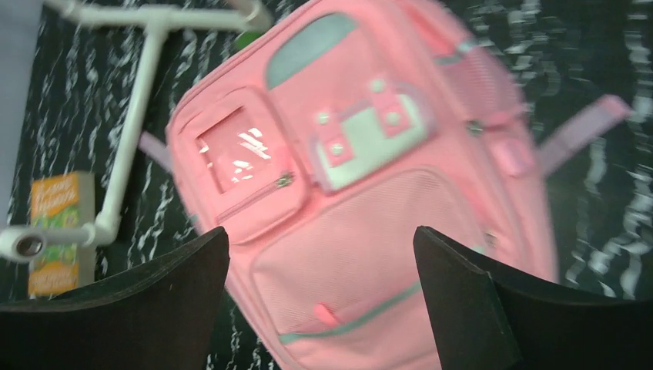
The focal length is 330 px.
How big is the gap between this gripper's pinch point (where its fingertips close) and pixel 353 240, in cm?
17.2

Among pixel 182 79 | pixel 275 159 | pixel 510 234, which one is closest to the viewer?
pixel 510 234

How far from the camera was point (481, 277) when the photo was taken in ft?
0.281

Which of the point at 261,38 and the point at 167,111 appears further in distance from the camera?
the point at 167,111

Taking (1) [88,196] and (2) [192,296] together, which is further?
(1) [88,196]

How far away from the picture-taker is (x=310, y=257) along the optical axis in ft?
1.069

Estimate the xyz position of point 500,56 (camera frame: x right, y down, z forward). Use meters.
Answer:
(0.202, -0.153, 0.385)

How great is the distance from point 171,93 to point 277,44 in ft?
0.905

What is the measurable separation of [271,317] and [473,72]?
303 millimetres

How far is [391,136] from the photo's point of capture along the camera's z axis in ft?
0.989

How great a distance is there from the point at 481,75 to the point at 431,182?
0.359ft

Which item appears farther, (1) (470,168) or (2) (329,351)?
(2) (329,351)

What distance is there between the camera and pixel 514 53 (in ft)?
1.248

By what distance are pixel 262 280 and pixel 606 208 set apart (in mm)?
359

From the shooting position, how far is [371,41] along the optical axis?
0.315 metres

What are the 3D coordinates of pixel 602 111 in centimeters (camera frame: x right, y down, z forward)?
(28.9, -8.1, 34.6)

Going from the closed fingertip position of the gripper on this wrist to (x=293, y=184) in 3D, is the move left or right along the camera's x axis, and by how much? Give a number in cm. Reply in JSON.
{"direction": "left", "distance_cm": 3.1}

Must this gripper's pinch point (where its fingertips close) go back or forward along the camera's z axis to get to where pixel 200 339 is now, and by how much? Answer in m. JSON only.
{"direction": "back", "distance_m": 0.037}

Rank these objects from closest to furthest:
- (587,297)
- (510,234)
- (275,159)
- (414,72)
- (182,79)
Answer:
(587,297) < (510,234) < (414,72) < (275,159) < (182,79)

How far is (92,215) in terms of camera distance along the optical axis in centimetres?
56.5

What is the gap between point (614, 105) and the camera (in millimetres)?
342

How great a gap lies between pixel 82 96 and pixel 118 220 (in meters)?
0.259

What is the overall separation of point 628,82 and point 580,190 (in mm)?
121

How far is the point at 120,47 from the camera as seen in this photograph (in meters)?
0.592

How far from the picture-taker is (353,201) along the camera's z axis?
1.049 feet

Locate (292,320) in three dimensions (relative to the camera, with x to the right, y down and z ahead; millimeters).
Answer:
(-34, 130, 329)

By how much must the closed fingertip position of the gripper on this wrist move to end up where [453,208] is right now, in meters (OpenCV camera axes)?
(0.110, -0.002, 0.136)
